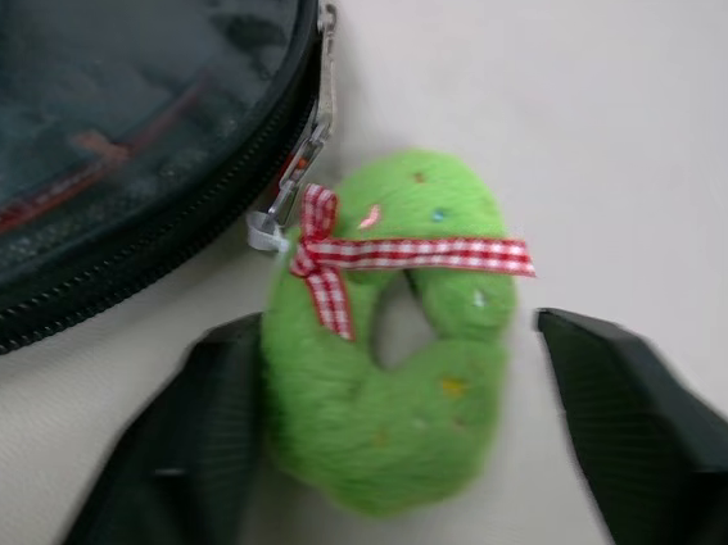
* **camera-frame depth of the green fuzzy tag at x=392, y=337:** 11 centimetres.
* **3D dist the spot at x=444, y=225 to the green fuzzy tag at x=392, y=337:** 3 centimetres.
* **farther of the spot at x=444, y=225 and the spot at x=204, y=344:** The spot at x=444, y=225.
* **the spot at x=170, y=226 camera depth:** 9 centimetres.
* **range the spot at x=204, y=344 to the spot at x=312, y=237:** 3 centimetres.
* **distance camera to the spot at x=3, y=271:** 8 centimetres.
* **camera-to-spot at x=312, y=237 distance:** 10 centimetres.
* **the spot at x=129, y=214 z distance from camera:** 8 centimetres.
